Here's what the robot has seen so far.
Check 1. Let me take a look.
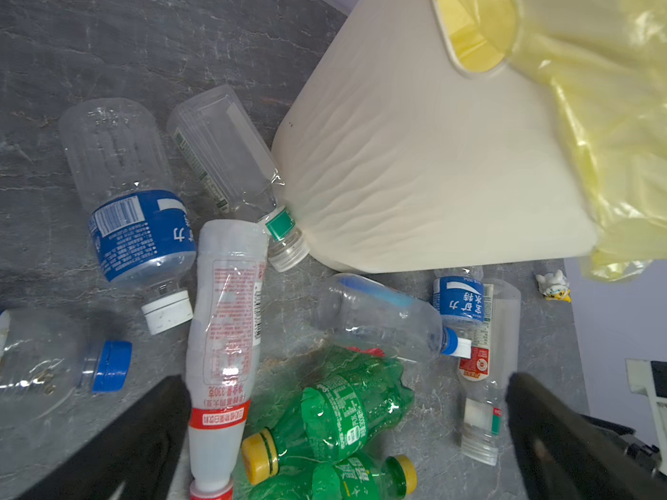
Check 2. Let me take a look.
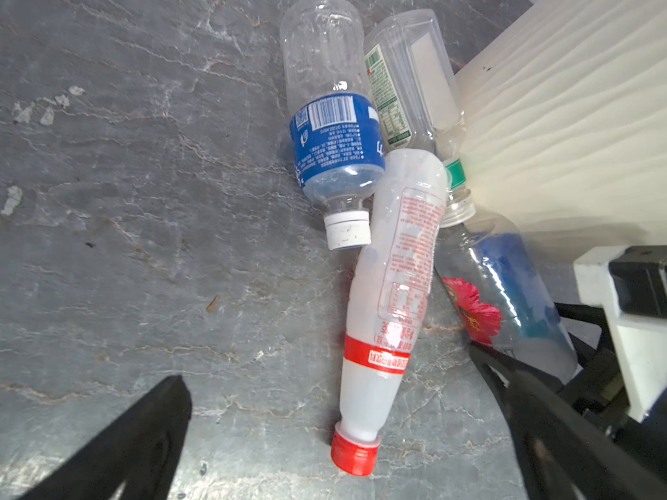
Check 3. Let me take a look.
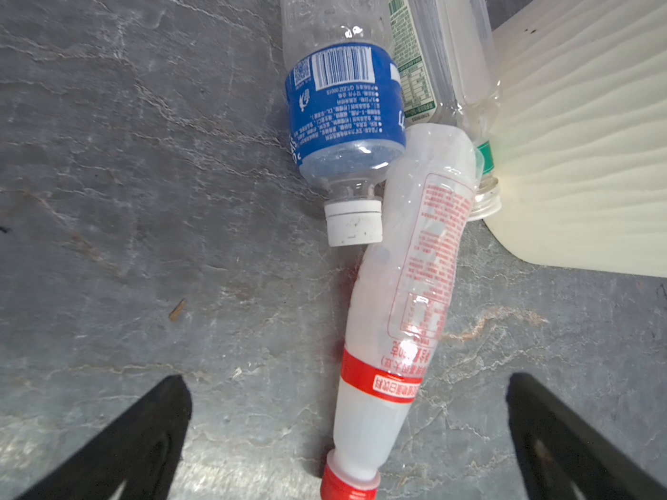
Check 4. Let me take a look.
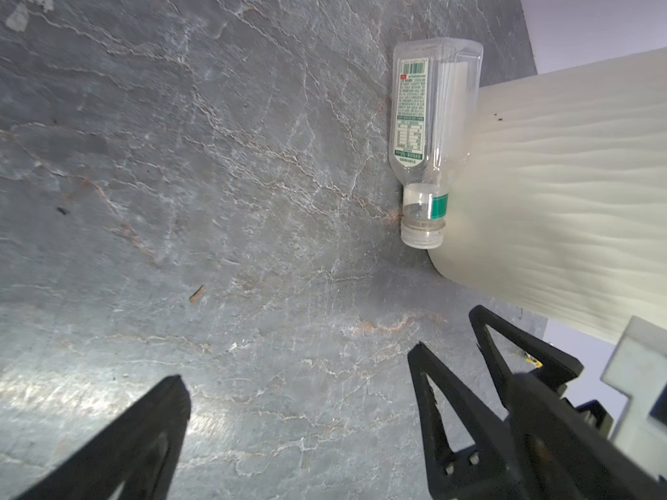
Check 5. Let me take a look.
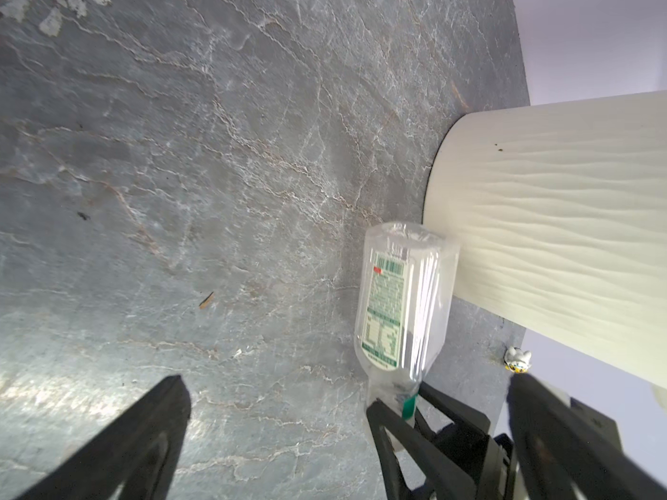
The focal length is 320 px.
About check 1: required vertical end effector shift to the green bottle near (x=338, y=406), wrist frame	down: 171 mm
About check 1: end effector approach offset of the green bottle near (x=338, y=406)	113 mm
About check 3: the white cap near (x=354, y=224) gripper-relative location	right: 9 mm, up: 9 mm, forward: 83 mm
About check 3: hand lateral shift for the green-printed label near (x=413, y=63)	right: 49 mm
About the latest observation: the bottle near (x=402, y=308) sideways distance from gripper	right: 47 mm
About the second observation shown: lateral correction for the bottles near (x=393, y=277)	right
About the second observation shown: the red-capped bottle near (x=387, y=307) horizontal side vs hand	right
